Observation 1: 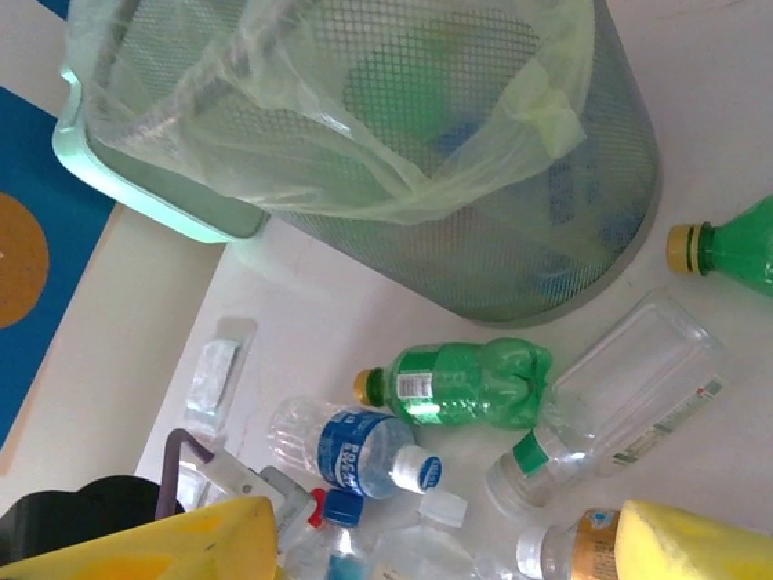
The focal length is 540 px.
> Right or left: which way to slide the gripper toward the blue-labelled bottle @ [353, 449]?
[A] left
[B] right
[A] left
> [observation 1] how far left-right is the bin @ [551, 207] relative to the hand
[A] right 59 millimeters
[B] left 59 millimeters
[A] right 59 millimeters
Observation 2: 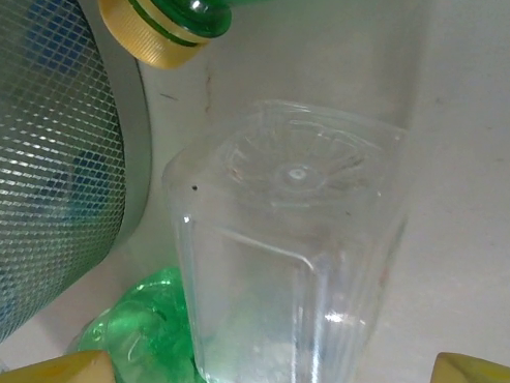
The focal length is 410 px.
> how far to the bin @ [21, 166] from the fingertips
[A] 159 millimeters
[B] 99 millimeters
[B] 99 millimeters
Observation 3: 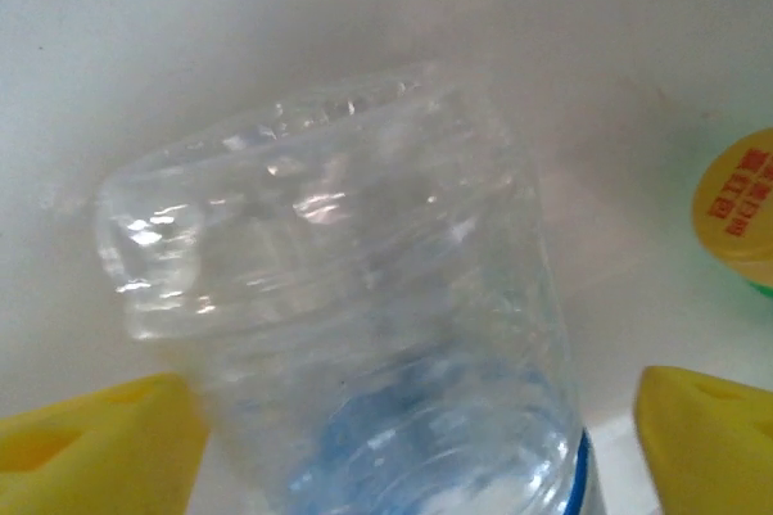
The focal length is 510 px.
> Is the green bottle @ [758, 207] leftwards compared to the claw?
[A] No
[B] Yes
[A] No
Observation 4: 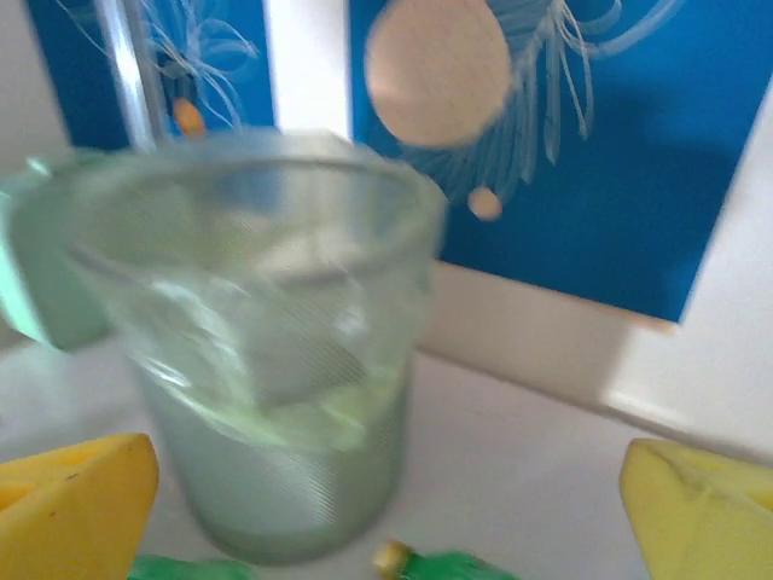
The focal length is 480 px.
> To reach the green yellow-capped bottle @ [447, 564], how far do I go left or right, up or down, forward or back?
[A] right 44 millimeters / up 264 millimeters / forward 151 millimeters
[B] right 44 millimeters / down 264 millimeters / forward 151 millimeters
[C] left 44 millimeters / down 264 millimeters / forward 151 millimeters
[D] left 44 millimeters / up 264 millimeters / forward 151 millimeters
[B] right 44 millimeters / down 264 millimeters / forward 151 millimeters
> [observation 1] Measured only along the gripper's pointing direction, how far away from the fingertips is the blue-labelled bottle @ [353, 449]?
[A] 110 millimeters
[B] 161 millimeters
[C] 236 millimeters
[C] 236 millimeters
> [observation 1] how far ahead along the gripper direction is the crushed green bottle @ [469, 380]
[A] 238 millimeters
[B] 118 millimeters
[A] 238 millimeters
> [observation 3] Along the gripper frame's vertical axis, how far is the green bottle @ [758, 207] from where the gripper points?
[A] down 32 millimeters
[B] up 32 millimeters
[B] up 32 millimeters
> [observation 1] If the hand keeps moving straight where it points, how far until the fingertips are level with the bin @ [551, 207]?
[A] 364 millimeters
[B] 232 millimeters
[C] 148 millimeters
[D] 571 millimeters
[B] 232 millimeters
